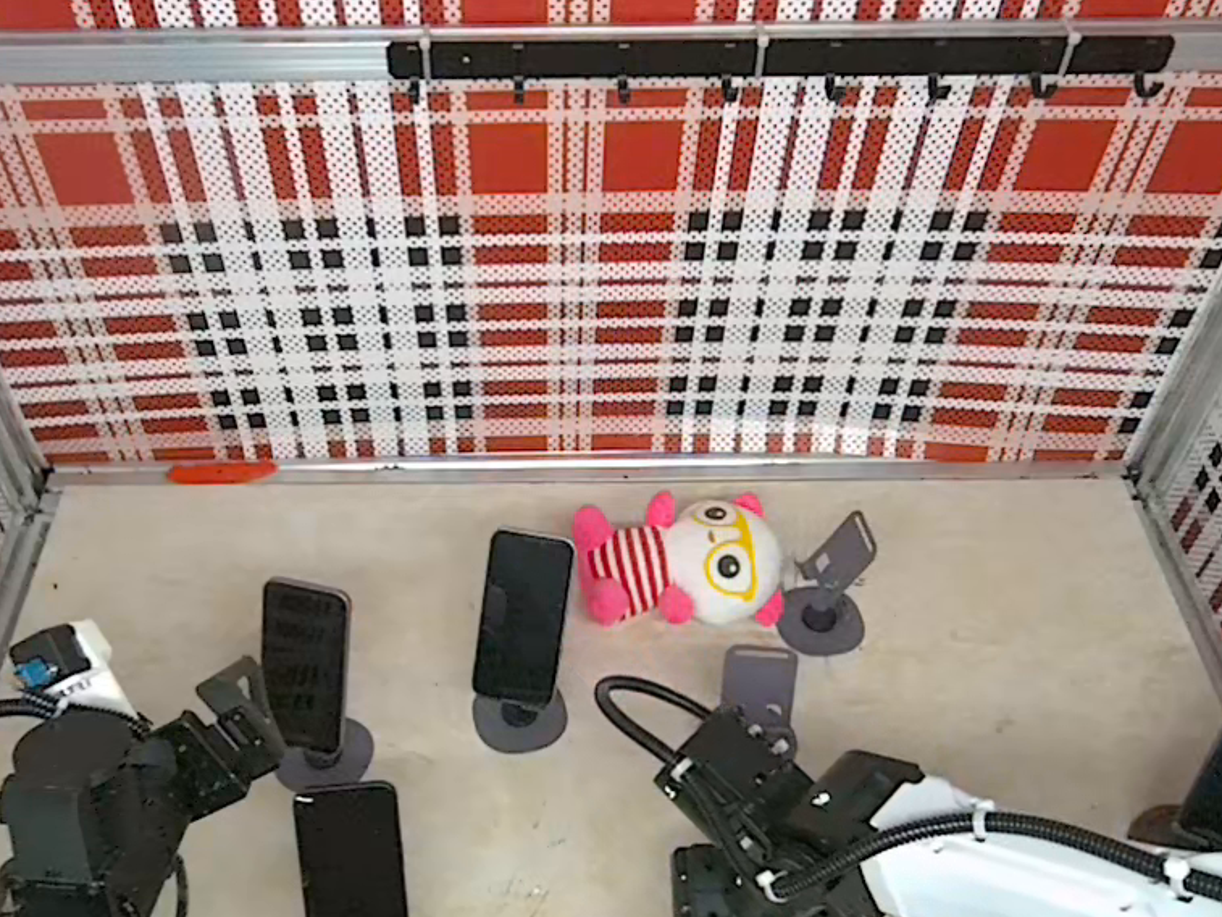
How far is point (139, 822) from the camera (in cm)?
61.5
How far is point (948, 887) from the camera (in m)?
0.569
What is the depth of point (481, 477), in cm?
132.2
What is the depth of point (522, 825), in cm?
97.5
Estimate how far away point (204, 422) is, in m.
1.243
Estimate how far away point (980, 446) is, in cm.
126.3
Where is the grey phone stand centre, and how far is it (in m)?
(759, 677), 0.961 m
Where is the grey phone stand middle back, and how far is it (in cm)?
(504, 724), 103.8 cm
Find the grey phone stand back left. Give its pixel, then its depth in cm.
(351, 766), 101.3 cm
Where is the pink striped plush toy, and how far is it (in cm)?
(719, 561), 105.8 cm
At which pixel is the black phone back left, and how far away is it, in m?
(307, 627), 0.924 m
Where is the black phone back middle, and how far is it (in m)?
(527, 588), 0.946 m
